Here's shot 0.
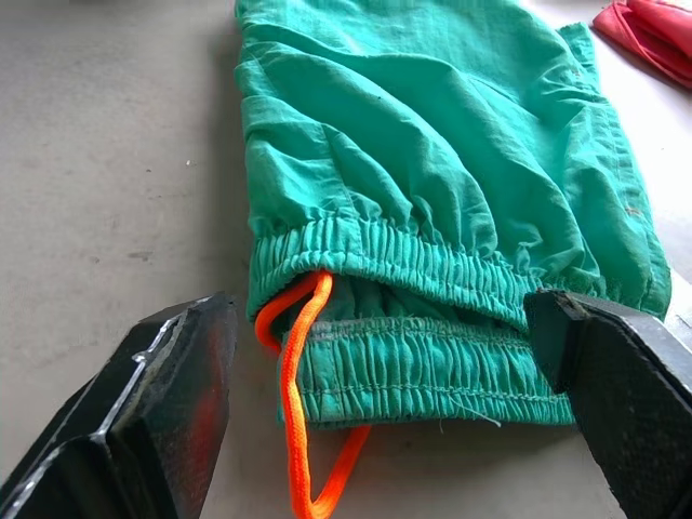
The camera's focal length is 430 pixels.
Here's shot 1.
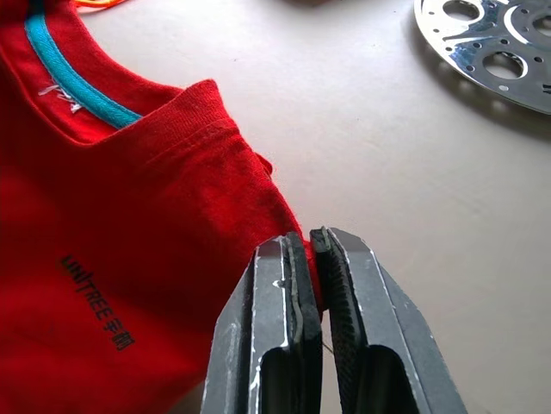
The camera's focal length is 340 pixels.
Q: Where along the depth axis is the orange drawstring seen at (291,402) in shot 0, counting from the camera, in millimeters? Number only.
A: 105
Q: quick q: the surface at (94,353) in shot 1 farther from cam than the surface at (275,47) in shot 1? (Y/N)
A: N
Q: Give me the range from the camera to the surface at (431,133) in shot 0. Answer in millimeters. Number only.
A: 183
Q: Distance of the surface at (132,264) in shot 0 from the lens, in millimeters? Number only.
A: 157
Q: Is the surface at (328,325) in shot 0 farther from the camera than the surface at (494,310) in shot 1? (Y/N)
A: N
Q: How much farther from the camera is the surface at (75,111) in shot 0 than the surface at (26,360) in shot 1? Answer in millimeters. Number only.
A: 80
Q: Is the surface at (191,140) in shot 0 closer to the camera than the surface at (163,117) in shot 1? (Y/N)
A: N
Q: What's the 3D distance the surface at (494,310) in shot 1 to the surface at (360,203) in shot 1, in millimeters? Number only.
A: 86
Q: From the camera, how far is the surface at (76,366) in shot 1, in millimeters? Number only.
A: 131
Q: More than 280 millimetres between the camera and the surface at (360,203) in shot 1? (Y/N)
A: N
